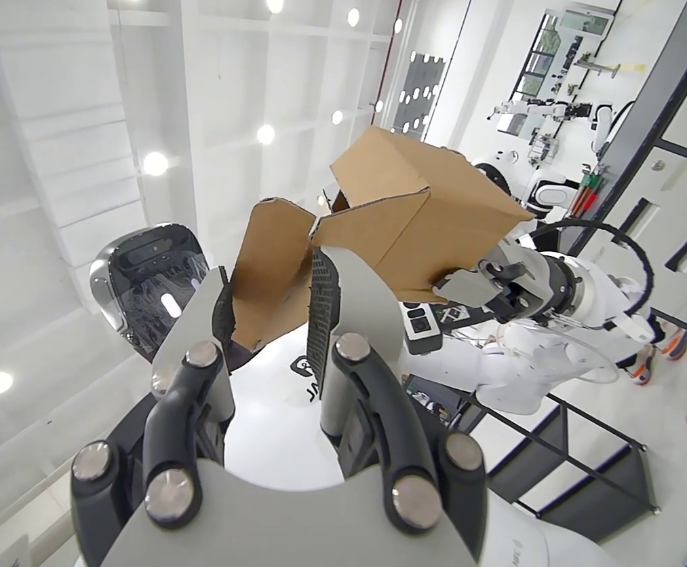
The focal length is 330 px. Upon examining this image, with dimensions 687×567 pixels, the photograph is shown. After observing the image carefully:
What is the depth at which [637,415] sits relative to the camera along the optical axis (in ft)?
6.302

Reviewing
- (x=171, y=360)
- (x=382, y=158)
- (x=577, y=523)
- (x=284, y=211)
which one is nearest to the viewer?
(x=171, y=360)

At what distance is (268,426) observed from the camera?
1.119 feet

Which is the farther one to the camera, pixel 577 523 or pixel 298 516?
pixel 577 523

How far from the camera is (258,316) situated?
13.5cm

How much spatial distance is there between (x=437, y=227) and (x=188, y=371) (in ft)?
0.465

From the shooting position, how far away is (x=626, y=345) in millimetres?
326

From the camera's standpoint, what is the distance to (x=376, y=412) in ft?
0.250

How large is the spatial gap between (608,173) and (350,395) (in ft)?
3.731

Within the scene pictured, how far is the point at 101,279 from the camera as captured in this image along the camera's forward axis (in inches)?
16.68

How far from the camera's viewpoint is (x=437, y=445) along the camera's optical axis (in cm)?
7.7

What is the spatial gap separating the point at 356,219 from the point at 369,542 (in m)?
0.116

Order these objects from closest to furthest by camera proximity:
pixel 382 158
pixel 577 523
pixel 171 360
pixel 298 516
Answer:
pixel 298 516 < pixel 171 360 < pixel 382 158 < pixel 577 523

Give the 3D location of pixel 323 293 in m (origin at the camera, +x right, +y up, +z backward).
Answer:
(-0.008, -0.004, -0.108)

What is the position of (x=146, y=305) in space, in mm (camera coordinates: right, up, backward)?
(-273, -31, -417)

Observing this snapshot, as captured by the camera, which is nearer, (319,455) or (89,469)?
(89,469)

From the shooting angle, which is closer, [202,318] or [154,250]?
[202,318]

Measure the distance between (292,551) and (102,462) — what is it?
44 millimetres

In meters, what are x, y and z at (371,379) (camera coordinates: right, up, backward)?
(0.006, -0.024, -0.082)

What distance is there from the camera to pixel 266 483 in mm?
312

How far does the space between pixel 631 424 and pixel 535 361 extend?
2.161m

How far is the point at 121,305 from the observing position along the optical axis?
41.1 cm
